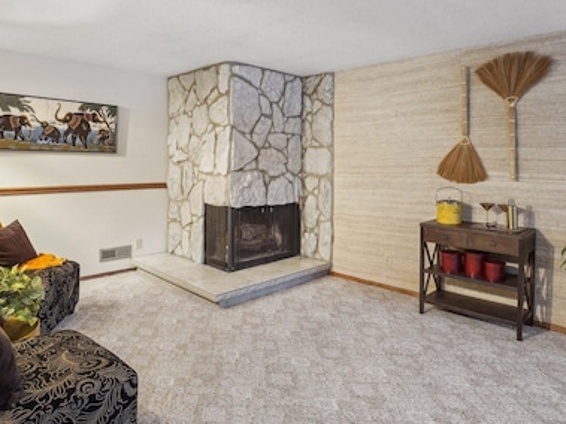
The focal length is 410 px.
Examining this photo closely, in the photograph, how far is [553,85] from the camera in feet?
10.0

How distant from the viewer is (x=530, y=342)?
10.0ft

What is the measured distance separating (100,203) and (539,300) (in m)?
4.47

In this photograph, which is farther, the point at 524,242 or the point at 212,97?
the point at 212,97

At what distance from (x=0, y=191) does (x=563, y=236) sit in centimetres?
501

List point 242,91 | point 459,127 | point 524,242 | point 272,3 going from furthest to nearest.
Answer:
point 242,91 > point 459,127 > point 524,242 > point 272,3

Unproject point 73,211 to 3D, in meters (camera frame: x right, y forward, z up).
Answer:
(-2.22, 4.60, 0.03)

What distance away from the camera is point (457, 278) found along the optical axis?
345cm

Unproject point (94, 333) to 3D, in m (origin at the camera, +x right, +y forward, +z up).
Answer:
(-1.43, 3.38, -0.91)

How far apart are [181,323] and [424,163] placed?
2626 millimetres

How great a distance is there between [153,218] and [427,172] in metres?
3.33

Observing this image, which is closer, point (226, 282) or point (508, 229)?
point (508, 229)

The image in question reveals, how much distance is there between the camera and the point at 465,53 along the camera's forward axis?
11.5 ft

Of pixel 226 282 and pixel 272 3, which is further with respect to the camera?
pixel 226 282

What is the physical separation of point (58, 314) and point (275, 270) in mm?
1999

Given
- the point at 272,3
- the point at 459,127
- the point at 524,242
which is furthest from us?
the point at 459,127

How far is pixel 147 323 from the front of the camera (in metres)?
3.54

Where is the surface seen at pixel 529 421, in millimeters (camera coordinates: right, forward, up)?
(1281, 2162, -1075)

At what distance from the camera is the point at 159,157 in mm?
5252

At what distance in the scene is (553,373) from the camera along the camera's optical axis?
2.62m

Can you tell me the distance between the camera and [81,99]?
4527 millimetres

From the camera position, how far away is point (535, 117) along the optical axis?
3.17 meters

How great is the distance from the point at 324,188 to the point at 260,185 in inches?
30.7
